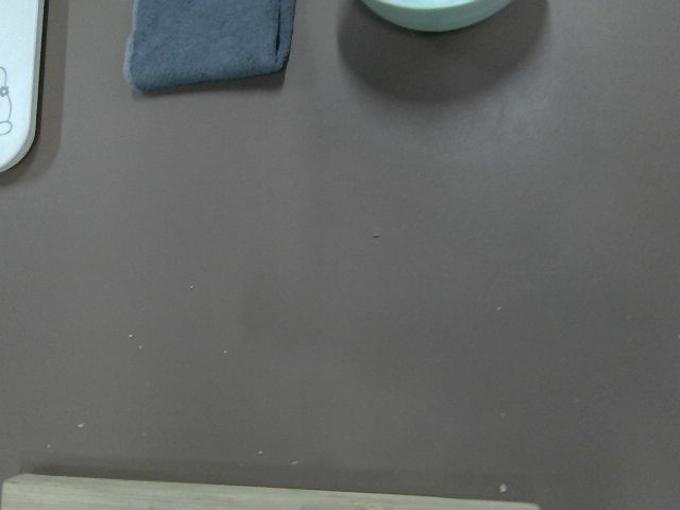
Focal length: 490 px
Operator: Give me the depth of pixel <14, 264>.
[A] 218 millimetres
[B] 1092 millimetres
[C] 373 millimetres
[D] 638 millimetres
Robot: C
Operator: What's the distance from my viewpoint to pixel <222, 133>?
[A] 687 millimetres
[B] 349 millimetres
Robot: B
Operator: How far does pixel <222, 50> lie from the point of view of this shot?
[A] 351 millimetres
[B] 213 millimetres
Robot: A
